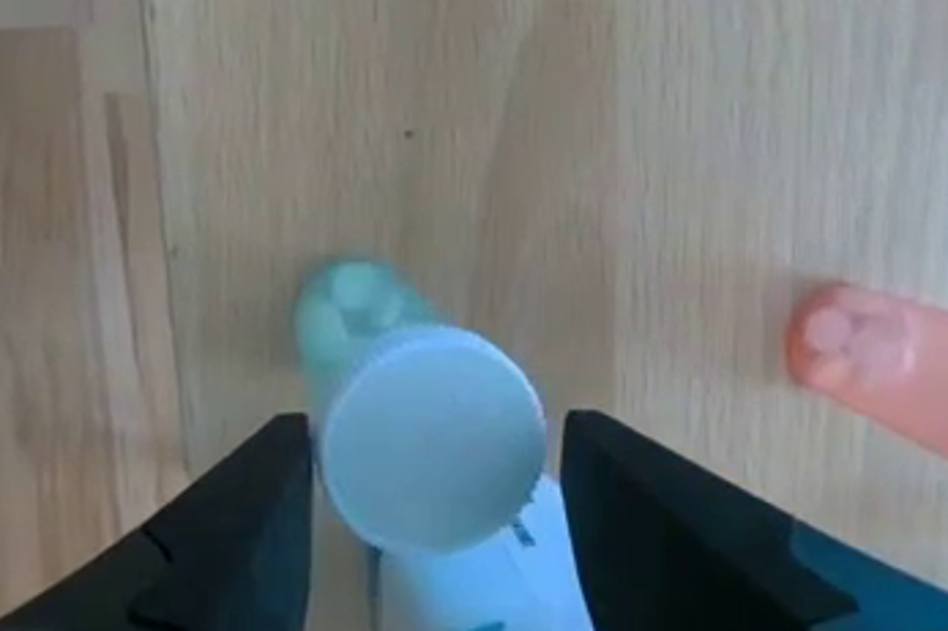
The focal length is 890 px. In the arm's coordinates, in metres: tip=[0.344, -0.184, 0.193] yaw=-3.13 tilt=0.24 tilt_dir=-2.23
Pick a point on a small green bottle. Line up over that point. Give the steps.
Small green bottle: at (351, 310)
Where the gripper would land: (453, 447)
Error right in the image ≈ -0.007 m
Error up in the image ≈ 0.010 m
Image right, in the arm's axes = (cos(yaw), sin(yaw)) = (cos(-3.13), sin(-3.13)) = (-1.000, -0.012)
Image up, in the arm's axes = (-sin(yaw), cos(yaw)) = (0.012, -1.000)
Move = error right × image right + error up × image up = -0.007 × (-1.000, -0.012) + 0.010 × (0.012, -1.000) = (0.007, -0.010) m
Target = tip + move = (0.344, -0.184) + (0.007, -0.010) = (0.351, -0.194) m
Distance to move = √(0.007² + (-0.010)²) = 0.012 m
Lined up before the move (within 0.02 m)? 0.012 < 0.02, so yes
